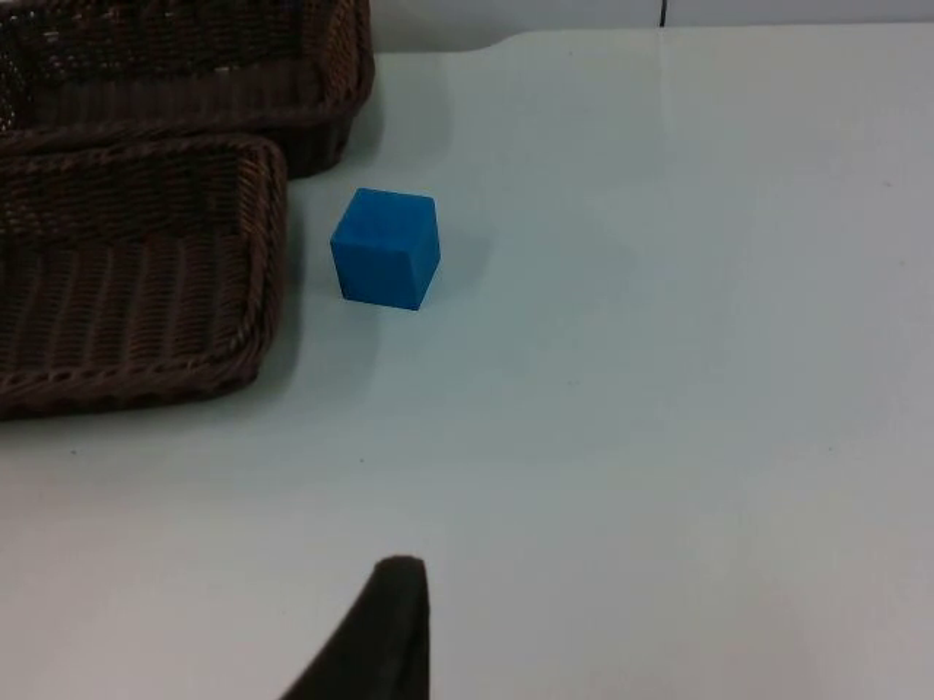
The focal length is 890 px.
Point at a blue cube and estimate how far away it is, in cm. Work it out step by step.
Location: (384, 248)
Edges: (377, 303), (393, 192)
Size in pixels = sqrt((393 - 377)^2 + (303 - 192)^2) = 112 px
Actual size ≈ 6.7 cm
Distance from the camera = focal length * actual size / size in pixels = 890 * 6.7 / 112 = 53.2 cm
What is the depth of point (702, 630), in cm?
39.8
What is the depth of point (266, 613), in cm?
41.8
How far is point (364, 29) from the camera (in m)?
0.617
